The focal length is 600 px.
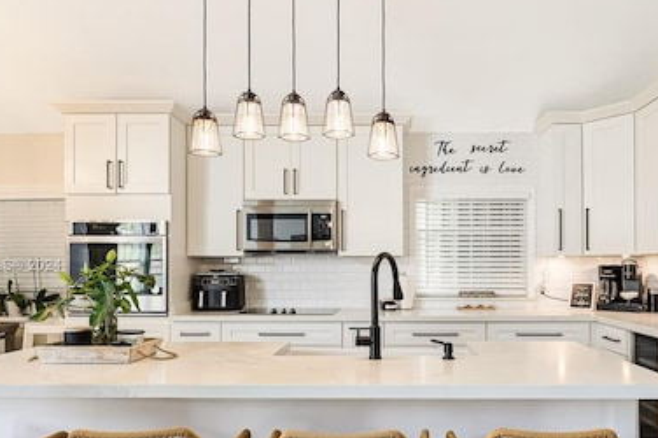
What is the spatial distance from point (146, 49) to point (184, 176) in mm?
922

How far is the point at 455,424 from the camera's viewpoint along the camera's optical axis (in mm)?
2028

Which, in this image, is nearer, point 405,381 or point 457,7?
point 405,381

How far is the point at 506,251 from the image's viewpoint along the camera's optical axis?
4.86 m

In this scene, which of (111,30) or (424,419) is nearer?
(424,419)

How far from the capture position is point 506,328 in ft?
13.5

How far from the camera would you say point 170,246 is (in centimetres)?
446

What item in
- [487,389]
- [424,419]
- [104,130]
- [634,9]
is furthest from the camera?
[104,130]

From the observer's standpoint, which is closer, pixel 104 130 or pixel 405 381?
pixel 405 381

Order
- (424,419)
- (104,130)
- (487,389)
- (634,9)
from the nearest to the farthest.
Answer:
1. (487,389)
2. (424,419)
3. (634,9)
4. (104,130)

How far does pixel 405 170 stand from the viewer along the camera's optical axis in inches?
194

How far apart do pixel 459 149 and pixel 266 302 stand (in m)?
2.04

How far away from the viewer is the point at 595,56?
4204 millimetres

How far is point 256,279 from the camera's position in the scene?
5.03 m

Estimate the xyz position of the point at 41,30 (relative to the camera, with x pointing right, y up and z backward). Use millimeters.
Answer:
(-1955, 1278, -4485)

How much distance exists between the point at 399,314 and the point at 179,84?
2392mm

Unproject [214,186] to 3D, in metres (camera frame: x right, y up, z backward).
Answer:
(-0.86, 0.24, -4.75)

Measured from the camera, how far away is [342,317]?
4.25 meters

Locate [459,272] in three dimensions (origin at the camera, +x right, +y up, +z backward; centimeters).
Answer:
(110, -45, -490)

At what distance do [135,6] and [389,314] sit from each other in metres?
2.71

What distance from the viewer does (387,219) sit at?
180 inches

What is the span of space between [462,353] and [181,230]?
2755mm

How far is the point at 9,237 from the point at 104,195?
134 cm
